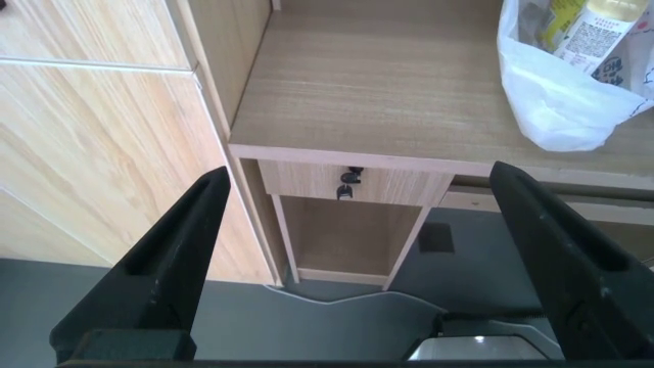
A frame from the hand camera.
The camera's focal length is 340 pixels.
Prompt: what is distance of the drawer seen at (306, 183) to the camera
I need it in metres. Format: JSON
Response: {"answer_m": 0.525}

Prompt: what is distance of pixel (237, 50) to the camera
I need it in metres. Format: JSON
Response: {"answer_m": 0.458}

Prompt: what is distance of pixel (419, 73) to the camera
I need it in metres. Format: JSON
Response: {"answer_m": 0.530}

Prompt: what is distance of pixel (226, 300) to the camera
I need it in metres. Format: JSON
Response: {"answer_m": 1.056}

